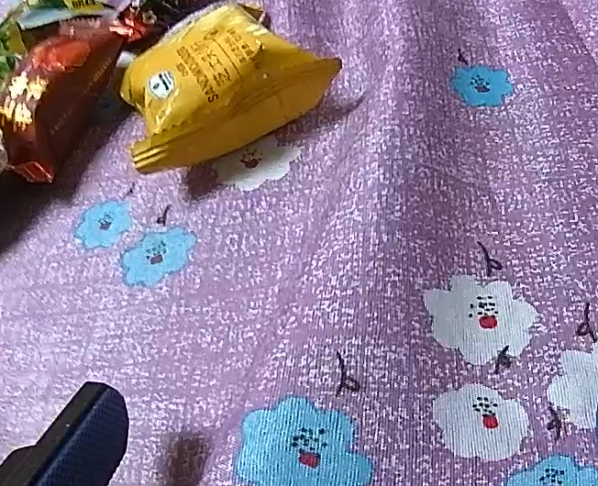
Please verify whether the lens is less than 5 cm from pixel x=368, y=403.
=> Nope
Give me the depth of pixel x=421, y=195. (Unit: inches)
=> Roughly 5.7 in
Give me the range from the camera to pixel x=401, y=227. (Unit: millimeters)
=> Roughly 138 mm
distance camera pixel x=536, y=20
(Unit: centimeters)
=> Roughly 18.5 cm
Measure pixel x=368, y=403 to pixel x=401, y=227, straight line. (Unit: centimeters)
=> Roughly 4.7 cm
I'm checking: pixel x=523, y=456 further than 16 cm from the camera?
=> Nope
